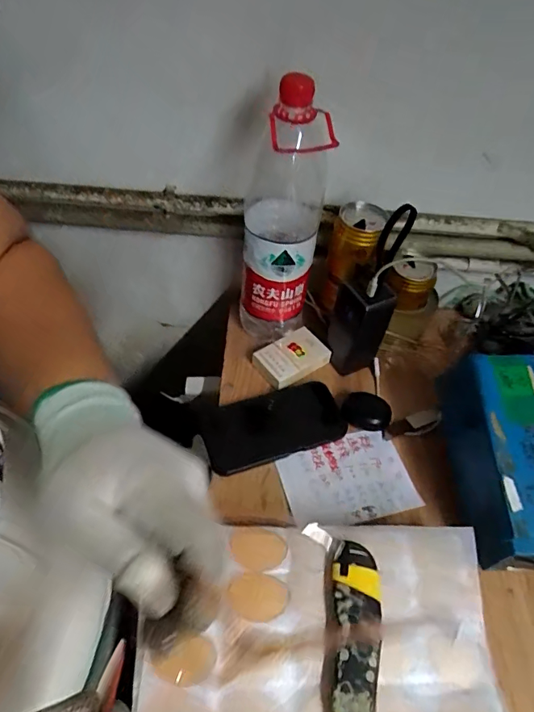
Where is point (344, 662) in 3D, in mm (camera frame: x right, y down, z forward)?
(59, 234, 356)

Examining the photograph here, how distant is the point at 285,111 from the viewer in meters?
0.432

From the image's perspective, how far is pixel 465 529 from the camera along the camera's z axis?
1.325ft

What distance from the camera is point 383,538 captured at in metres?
0.418

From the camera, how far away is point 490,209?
0.712 m

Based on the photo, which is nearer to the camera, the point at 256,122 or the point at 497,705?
the point at 497,705

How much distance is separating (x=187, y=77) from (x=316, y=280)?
0.983ft

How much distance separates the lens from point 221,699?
1.129 feet

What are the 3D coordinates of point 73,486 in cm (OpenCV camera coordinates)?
(-9.8, 6.6, 23.6)

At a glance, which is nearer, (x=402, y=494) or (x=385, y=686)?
(x=385, y=686)

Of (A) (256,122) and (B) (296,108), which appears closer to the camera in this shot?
(B) (296,108)

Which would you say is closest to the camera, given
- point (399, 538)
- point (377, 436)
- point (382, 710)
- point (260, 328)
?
point (382, 710)

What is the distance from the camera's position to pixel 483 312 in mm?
664

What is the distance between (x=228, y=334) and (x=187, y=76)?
12.99 inches

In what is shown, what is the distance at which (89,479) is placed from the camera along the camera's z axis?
235mm

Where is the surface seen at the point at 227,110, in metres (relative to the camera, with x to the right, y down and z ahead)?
(-0.047, -0.289, 0.549)

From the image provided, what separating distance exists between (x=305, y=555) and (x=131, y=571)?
23.0 centimetres

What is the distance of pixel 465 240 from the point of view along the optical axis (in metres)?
0.636

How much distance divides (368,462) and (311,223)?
0.290m

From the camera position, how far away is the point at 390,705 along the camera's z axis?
35.4 centimetres

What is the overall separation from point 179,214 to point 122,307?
0.210 metres

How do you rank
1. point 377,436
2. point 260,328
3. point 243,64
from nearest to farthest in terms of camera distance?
point 243,64 → point 377,436 → point 260,328

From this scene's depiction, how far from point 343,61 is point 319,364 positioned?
0.341 meters
